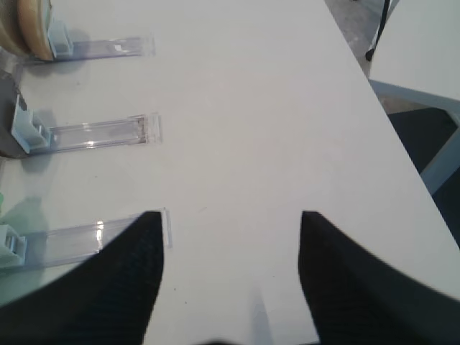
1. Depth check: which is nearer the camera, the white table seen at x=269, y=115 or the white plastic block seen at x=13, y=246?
The white plastic block.
